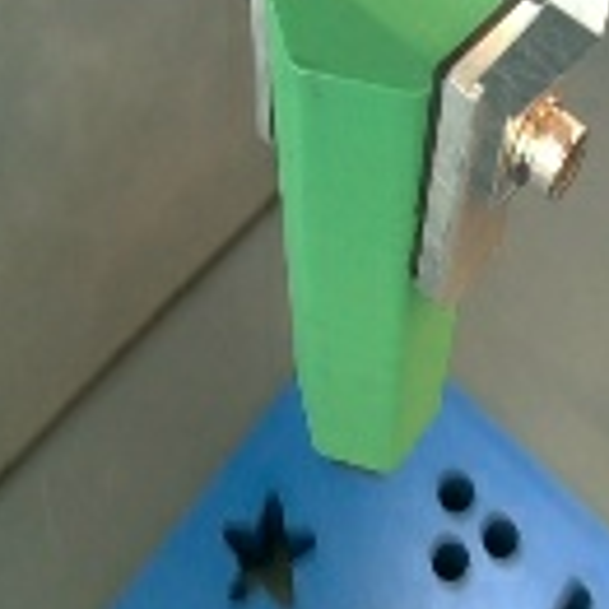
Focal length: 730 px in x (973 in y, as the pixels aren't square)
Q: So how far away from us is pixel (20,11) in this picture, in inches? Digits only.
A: 15.7
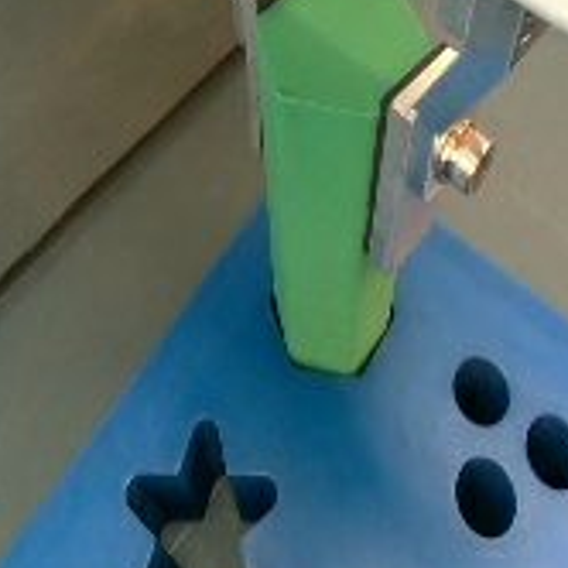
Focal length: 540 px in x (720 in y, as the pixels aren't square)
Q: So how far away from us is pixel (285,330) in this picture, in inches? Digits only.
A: 6.9
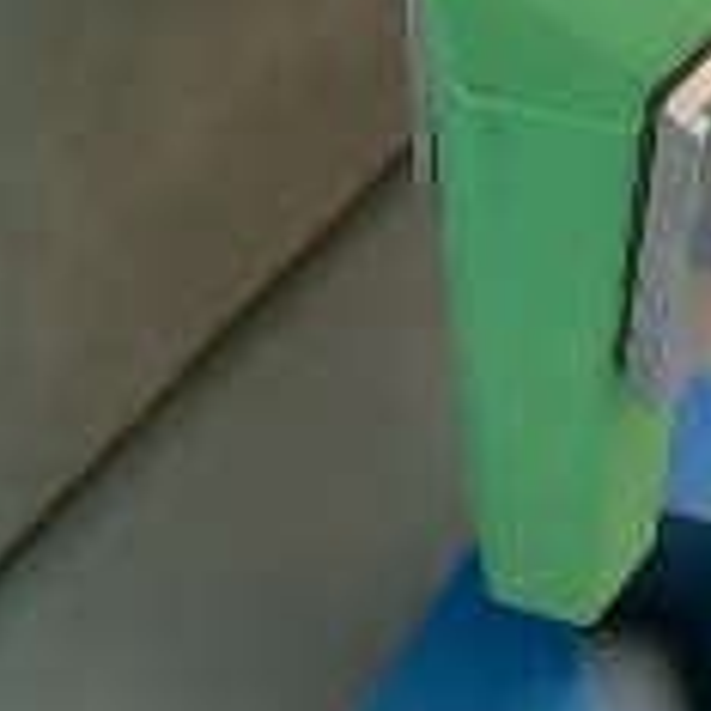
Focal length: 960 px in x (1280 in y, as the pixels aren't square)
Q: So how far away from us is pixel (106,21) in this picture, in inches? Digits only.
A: 11.3
